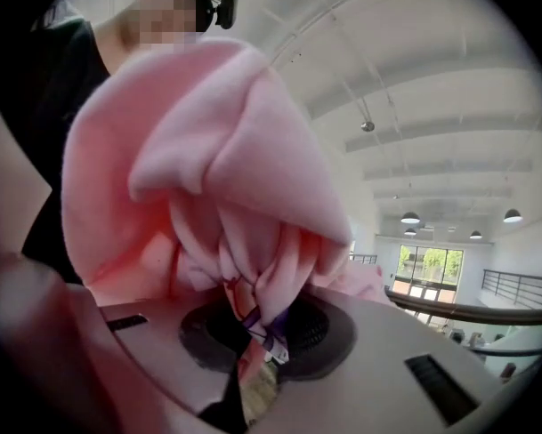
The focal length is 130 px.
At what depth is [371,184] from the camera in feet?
12.818

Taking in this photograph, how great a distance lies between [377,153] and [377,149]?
0.156 metres

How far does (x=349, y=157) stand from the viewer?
323.3 centimetres

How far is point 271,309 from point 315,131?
3.385 metres

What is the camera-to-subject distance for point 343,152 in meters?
3.090

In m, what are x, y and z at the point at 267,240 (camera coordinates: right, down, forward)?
(-0.002, 0.014, 0.079)

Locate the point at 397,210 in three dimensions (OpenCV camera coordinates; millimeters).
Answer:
(5130, -251, 4268)

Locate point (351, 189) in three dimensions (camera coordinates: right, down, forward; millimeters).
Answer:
(2400, -800, 3592)

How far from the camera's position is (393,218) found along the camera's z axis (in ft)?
14.341

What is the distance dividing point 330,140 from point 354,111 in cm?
99.6

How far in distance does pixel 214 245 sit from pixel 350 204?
4.276 meters

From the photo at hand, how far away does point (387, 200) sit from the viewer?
13.637 feet

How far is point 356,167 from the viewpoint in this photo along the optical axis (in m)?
3.587

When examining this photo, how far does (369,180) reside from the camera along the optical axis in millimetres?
3599

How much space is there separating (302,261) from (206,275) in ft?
0.215

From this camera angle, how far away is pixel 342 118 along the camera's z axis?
6.970 feet

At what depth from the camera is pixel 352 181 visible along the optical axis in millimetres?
3575
